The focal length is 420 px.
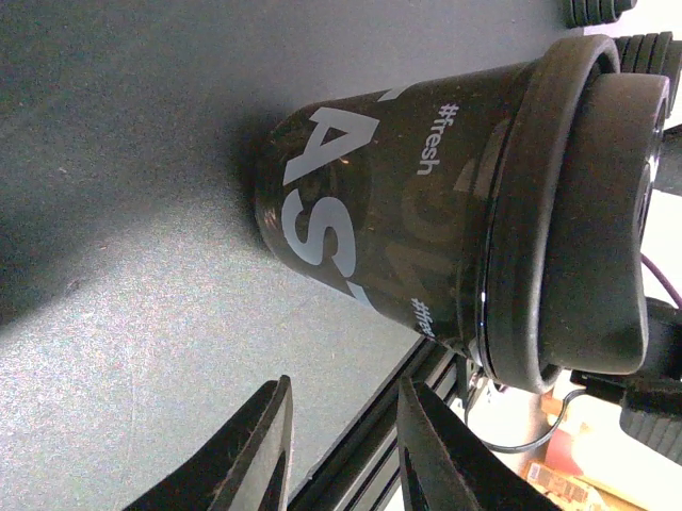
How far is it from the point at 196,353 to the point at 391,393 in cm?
16.5

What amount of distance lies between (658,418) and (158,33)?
0.15 metres

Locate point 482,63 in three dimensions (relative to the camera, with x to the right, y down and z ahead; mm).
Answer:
(93, -130, 277)

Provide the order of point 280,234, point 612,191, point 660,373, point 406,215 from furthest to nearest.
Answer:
1. point 660,373
2. point 280,234
3. point 406,215
4. point 612,191

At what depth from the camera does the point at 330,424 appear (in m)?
0.22

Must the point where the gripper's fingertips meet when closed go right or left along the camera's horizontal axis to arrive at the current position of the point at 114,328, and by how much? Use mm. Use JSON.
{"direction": "left", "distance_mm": 67}

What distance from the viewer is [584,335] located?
0.08 metres

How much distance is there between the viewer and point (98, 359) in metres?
0.12

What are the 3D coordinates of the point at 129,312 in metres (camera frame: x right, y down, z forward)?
(-0.063, 0.016, 0.123)

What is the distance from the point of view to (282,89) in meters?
0.15

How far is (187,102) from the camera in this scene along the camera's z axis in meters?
0.12

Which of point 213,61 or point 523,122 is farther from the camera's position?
point 213,61

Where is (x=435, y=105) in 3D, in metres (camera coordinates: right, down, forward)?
(0.021, -0.035, 0.096)

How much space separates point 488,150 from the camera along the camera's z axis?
0.268ft

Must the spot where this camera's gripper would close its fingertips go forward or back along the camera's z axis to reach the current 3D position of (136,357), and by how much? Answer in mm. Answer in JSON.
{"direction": "forward", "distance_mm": 32}

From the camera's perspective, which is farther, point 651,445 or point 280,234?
point 280,234

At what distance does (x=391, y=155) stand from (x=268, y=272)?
8.1 cm

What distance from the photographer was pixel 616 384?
1.034 ft

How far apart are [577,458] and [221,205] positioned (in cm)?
83.1

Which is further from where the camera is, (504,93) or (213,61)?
(213,61)

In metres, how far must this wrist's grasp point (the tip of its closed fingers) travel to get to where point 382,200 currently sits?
0.05

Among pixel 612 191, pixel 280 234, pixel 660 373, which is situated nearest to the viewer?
pixel 612 191

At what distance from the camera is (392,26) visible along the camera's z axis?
0.640 feet

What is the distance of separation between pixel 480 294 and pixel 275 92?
0.11 m

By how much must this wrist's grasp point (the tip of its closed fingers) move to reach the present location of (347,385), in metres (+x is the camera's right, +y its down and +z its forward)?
(0.002, 0.035, 0.128)

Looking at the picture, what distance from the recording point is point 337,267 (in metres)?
0.12

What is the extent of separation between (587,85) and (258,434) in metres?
0.09
